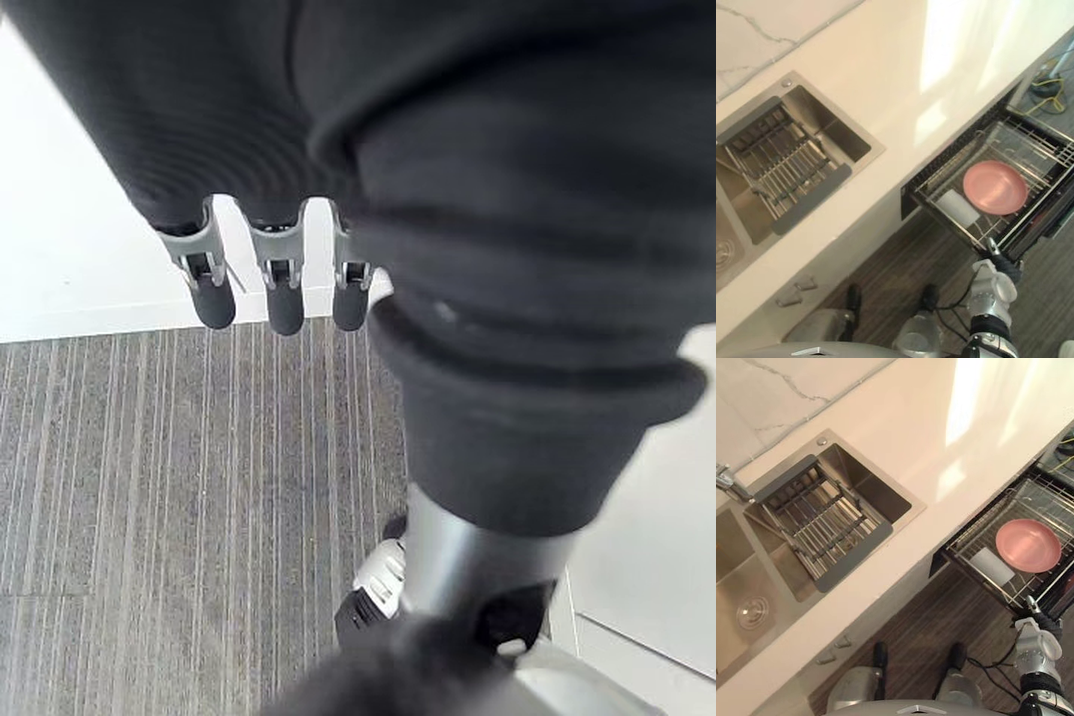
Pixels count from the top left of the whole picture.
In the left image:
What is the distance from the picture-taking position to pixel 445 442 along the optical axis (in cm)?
7.7

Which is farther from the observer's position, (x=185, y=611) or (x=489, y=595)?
(x=185, y=611)

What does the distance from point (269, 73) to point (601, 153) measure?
45 mm

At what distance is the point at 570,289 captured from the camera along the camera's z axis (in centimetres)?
6.3

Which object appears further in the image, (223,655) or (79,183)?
(223,655)

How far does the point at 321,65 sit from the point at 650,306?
5.6 cm

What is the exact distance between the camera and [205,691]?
60.0cm

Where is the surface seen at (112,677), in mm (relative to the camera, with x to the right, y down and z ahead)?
(-341, 446, 616)

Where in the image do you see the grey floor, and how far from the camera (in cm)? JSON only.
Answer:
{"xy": [93, 492], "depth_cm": 69.0}

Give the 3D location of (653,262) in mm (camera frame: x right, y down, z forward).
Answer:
(41, -13, 63)

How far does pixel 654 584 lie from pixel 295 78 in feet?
1.191

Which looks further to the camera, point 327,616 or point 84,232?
point 327,616

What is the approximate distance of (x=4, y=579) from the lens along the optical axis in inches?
26.32

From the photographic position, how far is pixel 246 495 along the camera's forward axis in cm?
66.2

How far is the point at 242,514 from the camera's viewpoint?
65.6cm

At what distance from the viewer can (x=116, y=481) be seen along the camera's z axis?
69.1 cm

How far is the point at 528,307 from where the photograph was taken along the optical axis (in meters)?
0.066

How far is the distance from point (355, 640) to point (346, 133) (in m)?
0.138
